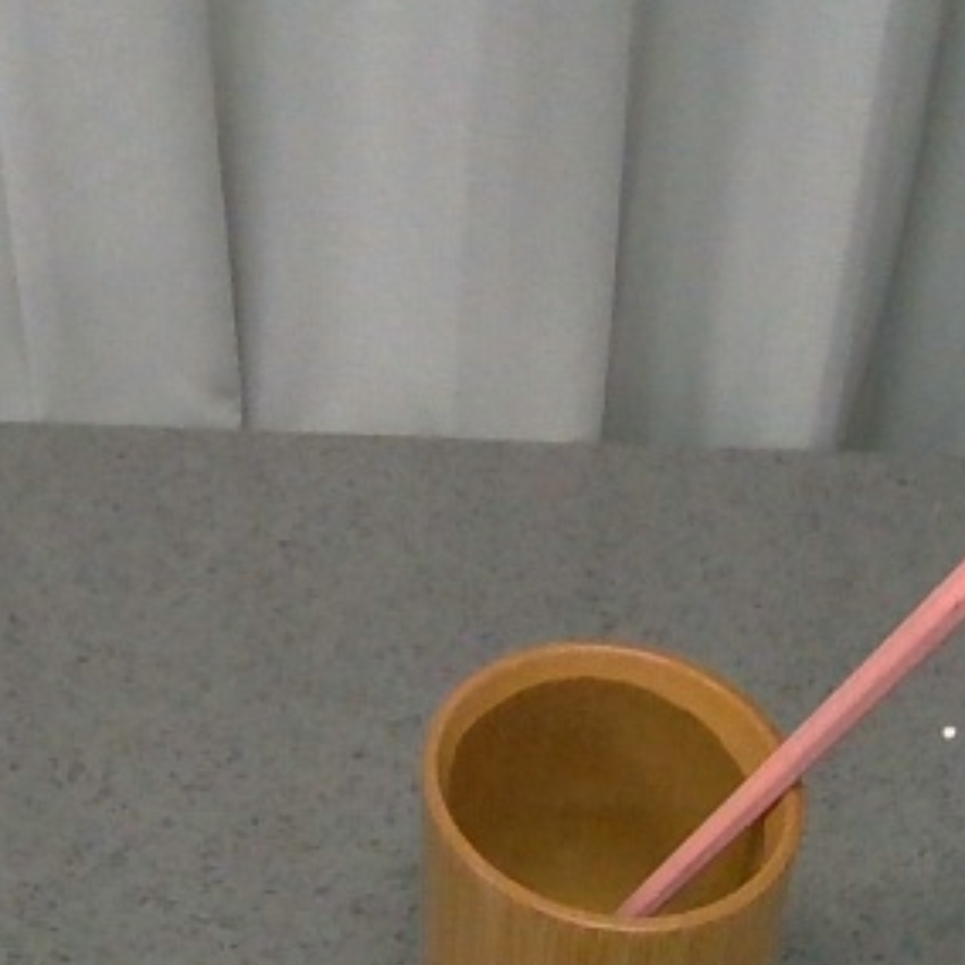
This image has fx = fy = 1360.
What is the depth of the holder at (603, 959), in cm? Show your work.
Actual size ≈ 7.5 cm
Edge pixels: (426, 910), (783, 910)
Size in the image = 783 - 426 = 357 px
Distance from the camera = focal length * actual size / size in the image = 1360 * 7.5 / 357 = 28.6 cm
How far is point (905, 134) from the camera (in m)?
0.581
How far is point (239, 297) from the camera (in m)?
0.632
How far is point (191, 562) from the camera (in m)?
0.553
